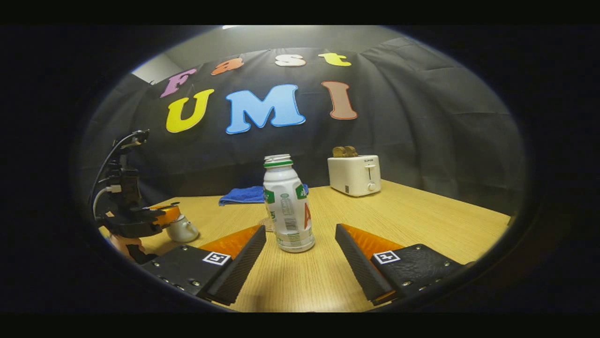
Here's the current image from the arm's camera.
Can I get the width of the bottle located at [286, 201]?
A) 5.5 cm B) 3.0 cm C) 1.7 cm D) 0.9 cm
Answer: A) 5.5 cm
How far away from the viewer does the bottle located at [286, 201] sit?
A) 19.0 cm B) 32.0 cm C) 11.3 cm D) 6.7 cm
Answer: A) 19.0 cm
